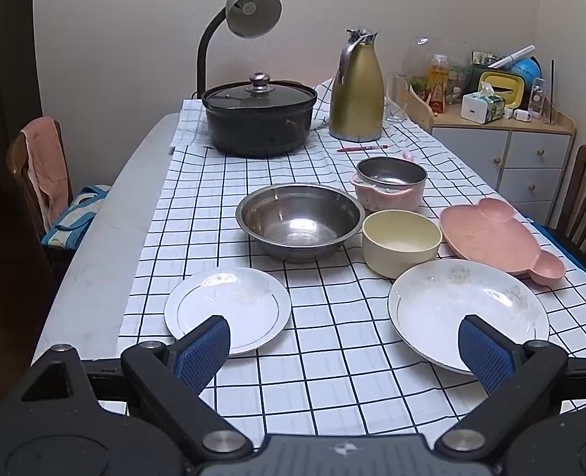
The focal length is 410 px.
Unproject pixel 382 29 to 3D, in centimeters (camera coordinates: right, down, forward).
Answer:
(28.1, -69.2, 120.7)

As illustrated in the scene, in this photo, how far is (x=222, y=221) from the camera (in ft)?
2.179

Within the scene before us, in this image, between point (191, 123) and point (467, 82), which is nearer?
point (191, 123)

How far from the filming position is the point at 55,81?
115.6cm

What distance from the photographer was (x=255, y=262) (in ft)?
1.879

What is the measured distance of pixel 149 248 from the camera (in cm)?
60.0

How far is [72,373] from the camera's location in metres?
0.080

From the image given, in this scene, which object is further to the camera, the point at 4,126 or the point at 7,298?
the point at 4,126

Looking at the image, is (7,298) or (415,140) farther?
(7,298)

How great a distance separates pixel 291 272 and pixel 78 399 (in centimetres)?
48.9

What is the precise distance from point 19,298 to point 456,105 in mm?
2043

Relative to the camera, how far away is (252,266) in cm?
56.6

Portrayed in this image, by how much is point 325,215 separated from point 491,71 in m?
0.950

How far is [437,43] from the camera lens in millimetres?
1181

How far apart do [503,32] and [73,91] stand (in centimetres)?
155.2

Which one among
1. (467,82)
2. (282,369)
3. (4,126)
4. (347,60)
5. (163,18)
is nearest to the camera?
(282,369)

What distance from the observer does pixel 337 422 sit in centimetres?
36.0

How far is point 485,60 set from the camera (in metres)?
1.271

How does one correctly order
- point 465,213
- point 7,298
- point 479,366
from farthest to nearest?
1. point 7,298
2. point 465,213
3. point 479,366

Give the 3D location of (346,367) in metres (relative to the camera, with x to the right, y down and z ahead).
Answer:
(0.054, 0.138, 0.418)

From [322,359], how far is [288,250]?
6.45 inches

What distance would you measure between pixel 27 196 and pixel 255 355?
0.861 metres

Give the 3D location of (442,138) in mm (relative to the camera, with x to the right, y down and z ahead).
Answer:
(422, -285, 1090)
